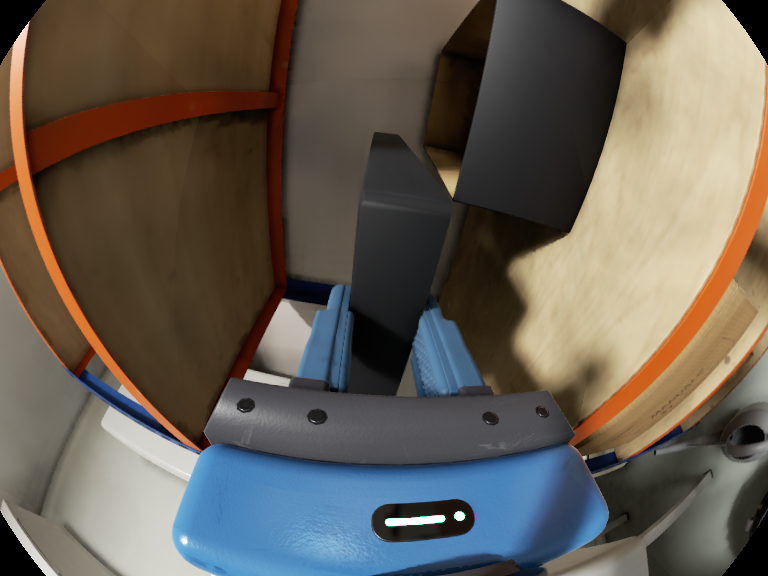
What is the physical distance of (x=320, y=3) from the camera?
270 mm

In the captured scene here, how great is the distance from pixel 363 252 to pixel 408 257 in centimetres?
1.9

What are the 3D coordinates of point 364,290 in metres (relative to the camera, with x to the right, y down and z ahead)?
(-0.009, 0.001, 0.120)

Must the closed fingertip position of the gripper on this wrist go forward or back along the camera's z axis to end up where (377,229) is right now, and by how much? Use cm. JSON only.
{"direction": "back", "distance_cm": 5.1}

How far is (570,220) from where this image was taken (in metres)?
0.188

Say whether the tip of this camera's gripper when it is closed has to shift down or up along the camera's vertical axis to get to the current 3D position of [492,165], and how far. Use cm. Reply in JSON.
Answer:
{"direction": "up", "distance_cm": 10.2}

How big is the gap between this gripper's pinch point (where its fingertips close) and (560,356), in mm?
162

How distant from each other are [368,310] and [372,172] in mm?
67

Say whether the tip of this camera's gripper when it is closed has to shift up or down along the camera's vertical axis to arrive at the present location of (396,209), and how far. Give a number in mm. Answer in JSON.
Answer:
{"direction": "up", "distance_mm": 42}

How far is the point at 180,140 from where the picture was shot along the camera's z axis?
21.3cm

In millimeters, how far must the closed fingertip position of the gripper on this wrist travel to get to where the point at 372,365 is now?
34

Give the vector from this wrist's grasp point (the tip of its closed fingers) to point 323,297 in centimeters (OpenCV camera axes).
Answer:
(-14.9, 1.1, 50.2)

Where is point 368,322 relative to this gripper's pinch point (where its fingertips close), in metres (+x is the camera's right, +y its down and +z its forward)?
(-0.007, 0.004, -0.020)

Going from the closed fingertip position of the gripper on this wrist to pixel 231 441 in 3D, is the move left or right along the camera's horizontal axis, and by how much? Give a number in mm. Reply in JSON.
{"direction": "left", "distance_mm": 32}

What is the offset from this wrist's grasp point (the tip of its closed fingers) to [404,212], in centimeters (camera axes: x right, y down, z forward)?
(0.9, -4.1, -5.5)

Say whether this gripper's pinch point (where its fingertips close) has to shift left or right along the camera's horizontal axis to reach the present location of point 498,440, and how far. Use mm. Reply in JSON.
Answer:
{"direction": "right", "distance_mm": 29}

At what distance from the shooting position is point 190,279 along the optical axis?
0.299 metres

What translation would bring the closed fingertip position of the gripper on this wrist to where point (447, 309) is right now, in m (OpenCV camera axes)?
(0.137, 0.033, 0.409)

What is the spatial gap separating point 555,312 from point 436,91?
399 millimetres

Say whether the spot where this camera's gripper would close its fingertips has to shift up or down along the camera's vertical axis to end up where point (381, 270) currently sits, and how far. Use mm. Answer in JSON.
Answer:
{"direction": "up", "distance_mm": 20}
